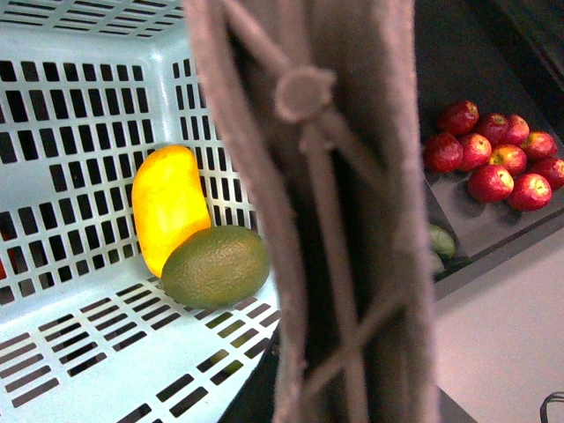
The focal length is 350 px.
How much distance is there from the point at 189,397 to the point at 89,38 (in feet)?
0.837

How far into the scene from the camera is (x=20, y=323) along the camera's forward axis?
0.262 metres

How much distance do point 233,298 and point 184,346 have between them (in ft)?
0.156

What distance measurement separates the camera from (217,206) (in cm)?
30.6

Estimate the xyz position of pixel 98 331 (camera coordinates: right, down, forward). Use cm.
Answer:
(-13.7, 8.6, 26.0)

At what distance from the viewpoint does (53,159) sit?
26.1 centimetres

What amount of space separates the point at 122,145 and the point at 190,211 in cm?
8.1

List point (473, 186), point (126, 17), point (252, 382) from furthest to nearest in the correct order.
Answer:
point (473, 186)
point (126, 17)
point (252, 382)

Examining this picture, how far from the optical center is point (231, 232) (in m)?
0.275

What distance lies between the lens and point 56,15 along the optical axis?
0.712ft

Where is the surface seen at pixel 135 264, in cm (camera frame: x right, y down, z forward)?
(-13.0, 4.3, 31.1)

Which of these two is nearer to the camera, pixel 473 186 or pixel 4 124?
pixel 4 124

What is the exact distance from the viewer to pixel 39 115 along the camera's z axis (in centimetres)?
25.2

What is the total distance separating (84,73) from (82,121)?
3.5 centimetres

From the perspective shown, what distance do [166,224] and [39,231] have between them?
0.096 meters

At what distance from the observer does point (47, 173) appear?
0.259m

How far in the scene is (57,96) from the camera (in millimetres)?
257

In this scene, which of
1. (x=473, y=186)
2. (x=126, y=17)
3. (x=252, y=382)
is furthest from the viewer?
(x=473, y=186)

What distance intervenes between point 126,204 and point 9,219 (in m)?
0.082

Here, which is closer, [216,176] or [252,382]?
[252,382]

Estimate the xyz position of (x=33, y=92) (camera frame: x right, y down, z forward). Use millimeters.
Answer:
(-176, -87, 246)

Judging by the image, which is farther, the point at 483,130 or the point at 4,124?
the point at 483,130

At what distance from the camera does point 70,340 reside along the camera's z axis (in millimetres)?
254
